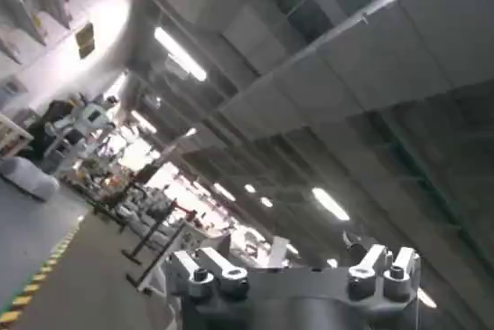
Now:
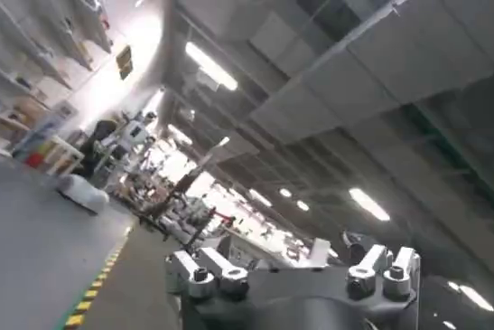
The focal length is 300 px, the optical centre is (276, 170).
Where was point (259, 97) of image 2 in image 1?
[229, 90]
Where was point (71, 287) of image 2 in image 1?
[9, 281]
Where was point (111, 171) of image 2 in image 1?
[64, 155]
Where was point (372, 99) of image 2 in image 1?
[339, 102]
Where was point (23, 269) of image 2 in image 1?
out of view
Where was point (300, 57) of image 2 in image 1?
[272, 54]
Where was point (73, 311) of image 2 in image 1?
[9, 307]
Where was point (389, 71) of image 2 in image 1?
[356, 78]
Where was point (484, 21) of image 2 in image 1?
[444, 40]
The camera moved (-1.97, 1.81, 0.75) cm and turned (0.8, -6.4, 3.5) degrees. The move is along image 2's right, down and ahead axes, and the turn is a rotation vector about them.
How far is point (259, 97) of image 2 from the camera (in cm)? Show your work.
Same point in image 1: (229, 90)
Lens distortion: small
With the camera's turn undone = (229, 90) rotated by (-0.8, 6.4, -3.5) degrees = (258, 97)
Disparity in x = 258 - 259 = -1 px, too small to triangulate
Depth by eye ≈ 617.9 cm
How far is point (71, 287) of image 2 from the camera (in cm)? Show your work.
Same point in image 1: (9, 281)
Lens distortion: small
With the camera's turn undone = (9, 281) rotated by (-0.8, 6.4, -3.5) degrees = (69, 290)
Disparity in y = 290 - 287 = 3 px, too small to triangulate
Depth by eye ≈ 170.6 cm
